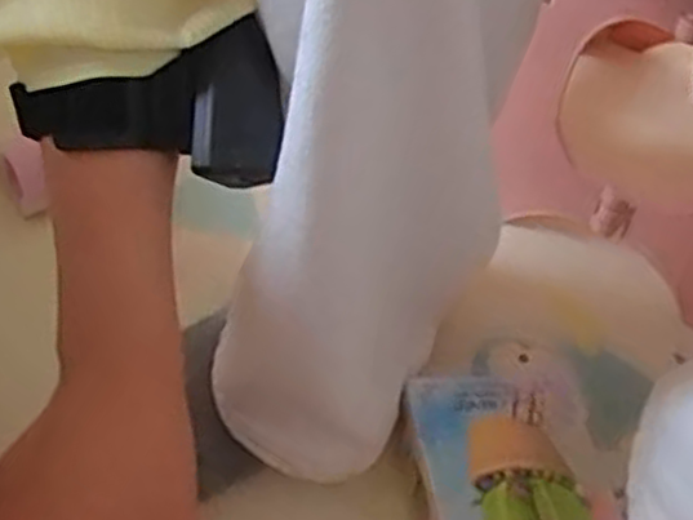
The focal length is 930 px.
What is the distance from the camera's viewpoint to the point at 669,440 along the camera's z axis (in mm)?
347

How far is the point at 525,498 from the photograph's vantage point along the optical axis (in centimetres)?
43.2

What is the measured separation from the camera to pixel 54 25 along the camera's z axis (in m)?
0.32

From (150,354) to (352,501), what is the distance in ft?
0.62

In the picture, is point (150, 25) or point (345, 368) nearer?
point (150, 25)

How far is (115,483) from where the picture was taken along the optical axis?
0.32m

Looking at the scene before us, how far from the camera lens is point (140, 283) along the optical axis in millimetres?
345

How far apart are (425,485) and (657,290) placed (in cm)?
22.8

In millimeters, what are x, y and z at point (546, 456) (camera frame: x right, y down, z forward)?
(85, 84, 447)

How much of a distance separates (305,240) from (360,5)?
87 millimetres

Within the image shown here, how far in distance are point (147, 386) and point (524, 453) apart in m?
0.19

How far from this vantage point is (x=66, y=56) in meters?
0.32

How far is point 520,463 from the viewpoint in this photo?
0.44 meters

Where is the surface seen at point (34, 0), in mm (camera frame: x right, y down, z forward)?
(-114, -94, 319)

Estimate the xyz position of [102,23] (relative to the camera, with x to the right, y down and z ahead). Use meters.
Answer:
(-0.087, -0.085, 0.319)

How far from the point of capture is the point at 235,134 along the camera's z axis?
343 mm

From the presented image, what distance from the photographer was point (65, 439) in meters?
0.33

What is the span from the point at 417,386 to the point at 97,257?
0.608 ft

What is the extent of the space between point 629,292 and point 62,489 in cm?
39.0
